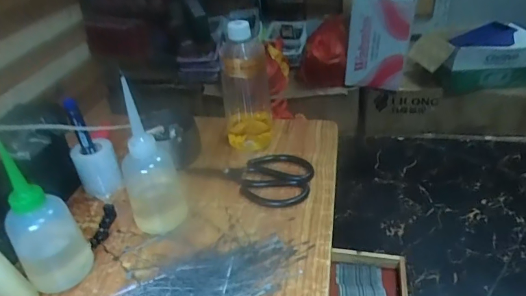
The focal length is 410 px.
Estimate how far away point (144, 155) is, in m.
0.447
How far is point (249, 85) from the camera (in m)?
0.557
